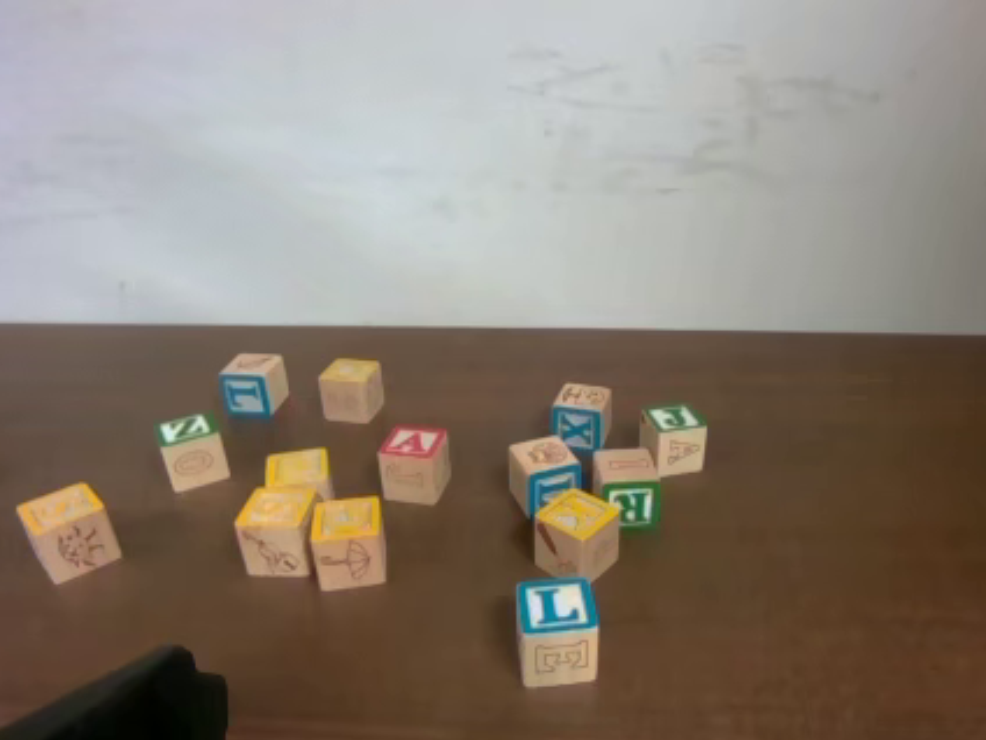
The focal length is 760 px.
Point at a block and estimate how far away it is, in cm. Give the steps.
Position in the image: (552, 603)
Opposite edges: (554, 581), (562, 683)
Size in pixels = sqrt((562 - 554)**2 + (683 - 581)**2) = 102 px
True size ~ 4.1 cm
Distance = focal length * true size / size in pixels = 760 * 4.1 / 102 = 30.5 cm
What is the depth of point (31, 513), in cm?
35.1
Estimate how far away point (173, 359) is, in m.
0.572
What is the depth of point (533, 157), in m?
0.566
